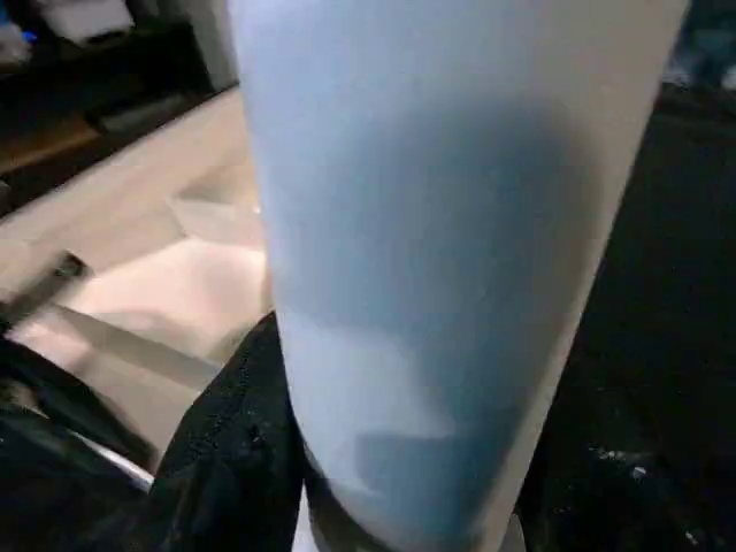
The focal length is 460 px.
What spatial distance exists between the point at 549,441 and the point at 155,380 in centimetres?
21.3

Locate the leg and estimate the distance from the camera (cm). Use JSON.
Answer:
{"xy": [437, 230], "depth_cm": 4.8}

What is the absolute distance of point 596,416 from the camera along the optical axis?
7.0 centimetres

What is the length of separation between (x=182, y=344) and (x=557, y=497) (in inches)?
9.10

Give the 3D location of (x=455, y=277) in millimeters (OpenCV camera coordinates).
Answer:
(10, 0, 51)

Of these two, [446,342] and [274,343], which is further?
[274,343]

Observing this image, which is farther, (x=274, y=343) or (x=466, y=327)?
(x=274, y=343)

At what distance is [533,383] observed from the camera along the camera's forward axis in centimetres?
6.3

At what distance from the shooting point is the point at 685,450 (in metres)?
0.20

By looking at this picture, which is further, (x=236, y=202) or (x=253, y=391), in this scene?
(x=236, y=202)

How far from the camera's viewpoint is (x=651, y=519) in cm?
5.7

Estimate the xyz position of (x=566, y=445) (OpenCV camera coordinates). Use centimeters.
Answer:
(3.1, 2.6, 7.1)

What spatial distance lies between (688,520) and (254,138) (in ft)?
0.23

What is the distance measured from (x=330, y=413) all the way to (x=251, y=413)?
0.01m

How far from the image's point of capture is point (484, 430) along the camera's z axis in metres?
0.07

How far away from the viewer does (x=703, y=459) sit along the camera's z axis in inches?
7.92

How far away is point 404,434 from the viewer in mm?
64

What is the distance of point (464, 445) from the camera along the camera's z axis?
6.5 cm
